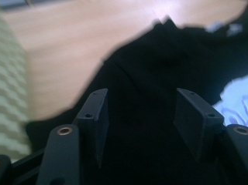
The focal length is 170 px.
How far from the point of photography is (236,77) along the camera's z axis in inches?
7.54

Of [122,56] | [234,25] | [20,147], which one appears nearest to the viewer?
[20,147]

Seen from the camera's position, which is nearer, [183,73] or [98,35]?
[183,73]

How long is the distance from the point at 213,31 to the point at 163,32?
68 mm

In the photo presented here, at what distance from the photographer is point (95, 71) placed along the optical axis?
7.99 inches

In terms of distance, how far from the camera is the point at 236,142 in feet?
0.194

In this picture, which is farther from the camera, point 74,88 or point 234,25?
point 234,25

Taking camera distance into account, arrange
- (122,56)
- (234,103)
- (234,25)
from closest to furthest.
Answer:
(234,103) < (122,56) < (234,25)

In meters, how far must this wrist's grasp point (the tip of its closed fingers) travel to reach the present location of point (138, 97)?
0.068

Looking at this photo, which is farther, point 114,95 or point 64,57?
point 64,57

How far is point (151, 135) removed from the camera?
0.160 metres

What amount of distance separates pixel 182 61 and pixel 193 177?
127 millimetres

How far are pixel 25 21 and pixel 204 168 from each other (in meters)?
0.296

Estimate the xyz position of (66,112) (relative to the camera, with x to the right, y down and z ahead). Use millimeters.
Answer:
(-60, 21, 176)

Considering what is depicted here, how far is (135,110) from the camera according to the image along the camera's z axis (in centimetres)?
17.5

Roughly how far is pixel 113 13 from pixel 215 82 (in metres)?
0.176

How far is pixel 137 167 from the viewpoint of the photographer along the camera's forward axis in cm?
13.9

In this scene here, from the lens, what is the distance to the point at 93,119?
0.072 metres

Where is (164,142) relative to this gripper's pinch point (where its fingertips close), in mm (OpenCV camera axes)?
(28, 39, 42)

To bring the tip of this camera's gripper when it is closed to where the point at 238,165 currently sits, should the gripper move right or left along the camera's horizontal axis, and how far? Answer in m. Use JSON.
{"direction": "right", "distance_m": 0.027}

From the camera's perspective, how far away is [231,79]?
190mm

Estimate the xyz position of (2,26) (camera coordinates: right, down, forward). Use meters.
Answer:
(-0.119, -0.065, 0.163)

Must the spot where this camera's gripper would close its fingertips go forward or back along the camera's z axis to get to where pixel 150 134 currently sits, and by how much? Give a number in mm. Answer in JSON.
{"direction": "forward", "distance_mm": 47}

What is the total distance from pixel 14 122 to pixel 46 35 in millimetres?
147

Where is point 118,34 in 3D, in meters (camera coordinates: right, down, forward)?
(-0.008, -0.081, 0.234)

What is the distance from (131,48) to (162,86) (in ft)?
0.211

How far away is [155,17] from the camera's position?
9.85 inches
